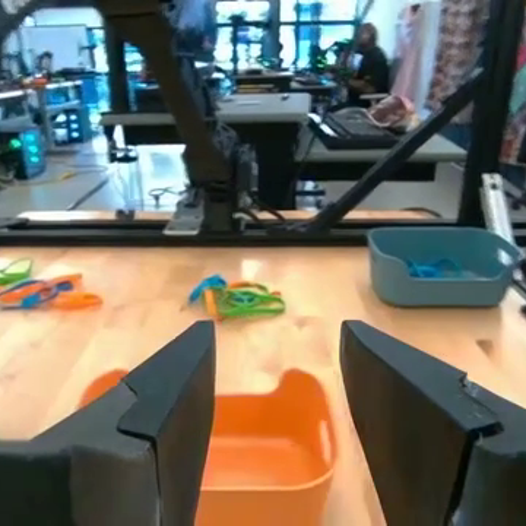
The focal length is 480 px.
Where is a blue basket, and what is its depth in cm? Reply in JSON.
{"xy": [472, 285], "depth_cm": 49.5}
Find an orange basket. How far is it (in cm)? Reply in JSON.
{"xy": [271, 447], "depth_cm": 32.8}
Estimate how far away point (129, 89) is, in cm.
106.9
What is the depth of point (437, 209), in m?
0.982
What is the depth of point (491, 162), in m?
0.630
